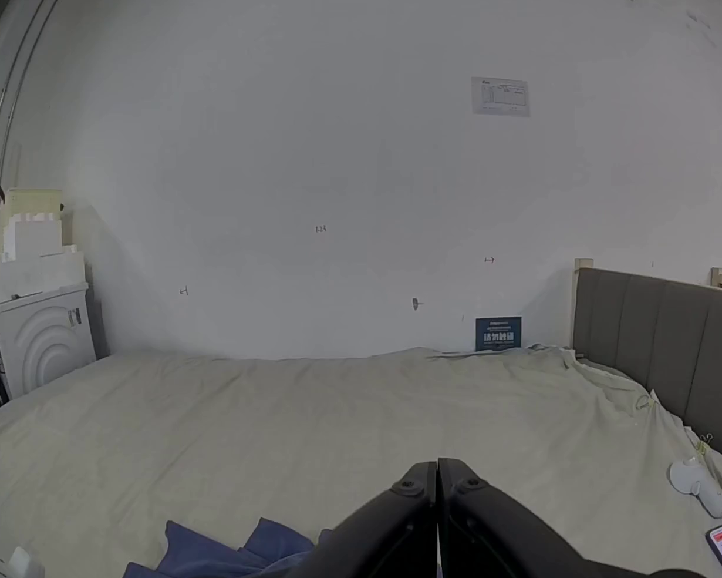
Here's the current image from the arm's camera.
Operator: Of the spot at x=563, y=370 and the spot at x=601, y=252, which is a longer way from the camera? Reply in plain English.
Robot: Depth comparison of the spot at x=563, y=370 and the spot at x=601, y=252: the farther is the spot at x=601, y=252.
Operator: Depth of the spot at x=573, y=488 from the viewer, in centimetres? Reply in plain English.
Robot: The spot at x=573, y=488 lies at roughly 36.7 centimetres from the camera.
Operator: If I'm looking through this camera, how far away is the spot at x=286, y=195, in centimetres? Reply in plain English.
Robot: Relative to the camera, the spot at x=286, y=195 sits at a depth of 123.7 centimetres.
